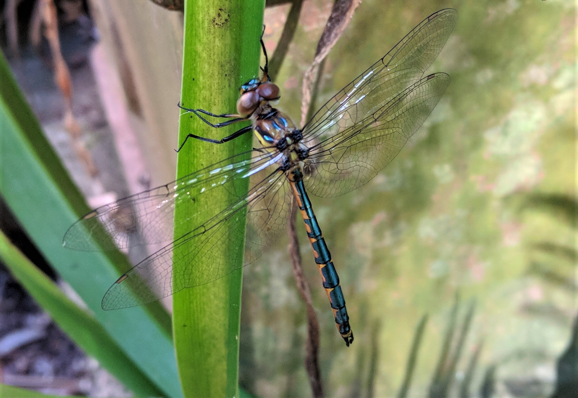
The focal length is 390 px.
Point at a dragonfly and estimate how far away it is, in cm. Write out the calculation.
Location: (274, 173)
Opposite edges: (104, 297), (456, 17)
Size in pixels = √((456 − 104)² + (297 − 17)²) = 450 px
True size ≈ 7.3 cm
Depth = focal length × true size ÷ size in pixels = 390 × 7.3 ÷ 450 = 6.3 cm
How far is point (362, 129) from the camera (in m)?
0.066
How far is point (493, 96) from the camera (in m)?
0.079
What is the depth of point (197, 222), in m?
0.051
